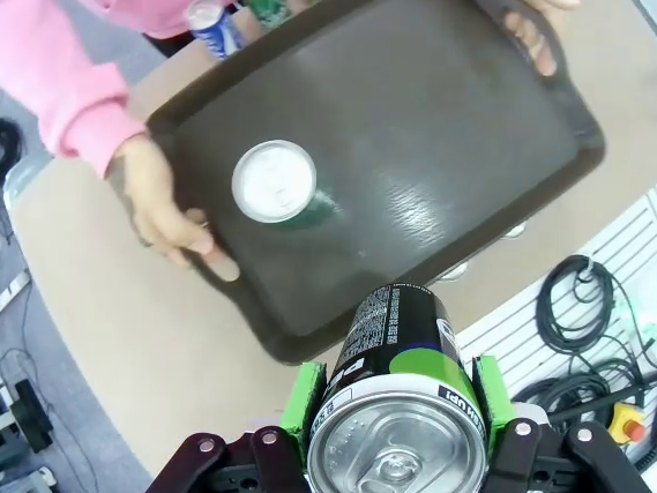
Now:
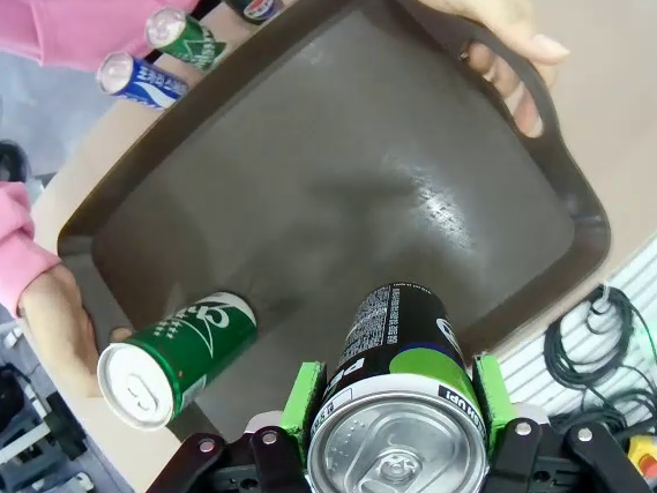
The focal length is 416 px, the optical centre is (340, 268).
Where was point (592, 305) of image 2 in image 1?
[579, 275]
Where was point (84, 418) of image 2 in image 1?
[88, 364]
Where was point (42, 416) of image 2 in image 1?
[8, 404]
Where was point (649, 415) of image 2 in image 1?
[630, 384]
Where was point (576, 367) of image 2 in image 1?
[565, 333]
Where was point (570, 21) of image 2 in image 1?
[566, 31]
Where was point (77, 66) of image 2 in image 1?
[135, 21]
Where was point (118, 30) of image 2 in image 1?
out of view
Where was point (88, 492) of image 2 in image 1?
[50, 488]
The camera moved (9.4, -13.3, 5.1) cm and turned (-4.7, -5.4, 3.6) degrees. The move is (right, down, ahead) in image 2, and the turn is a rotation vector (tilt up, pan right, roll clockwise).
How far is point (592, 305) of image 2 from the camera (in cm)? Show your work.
Match in image 1: (579, 275)
Lens distortion: too large to triangulate
Depth ≈ 59.7 cm
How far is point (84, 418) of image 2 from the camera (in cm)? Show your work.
Match in image 1: (88, 364)
Lens distortion: too large to triangulate
Depth ≈ 61.9 cm
